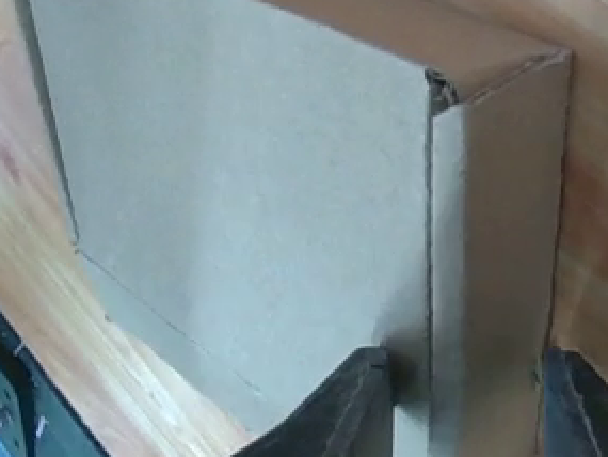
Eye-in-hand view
Prompt: Nearer to camera: the spot at (9,338), or the spot at (97,33)?
1. the spot at (9,338)
2. the spot at (97,33)
Response: 2. the spot at (97,33)

Prompt: Now determine: the spot at (18,408) or the spot at (513,434), which is farther from the camera?
1. the spot at (513,434)
2. the spot at (18,408)
Response: 2. the spot at (18,408)

Prompt: Pick the farther one: the spot at (400,24) or the spot at (90,445).
1. the spot at (400,24)
2. the spot at (90,445)
Response: 2. the spot at (90,445)

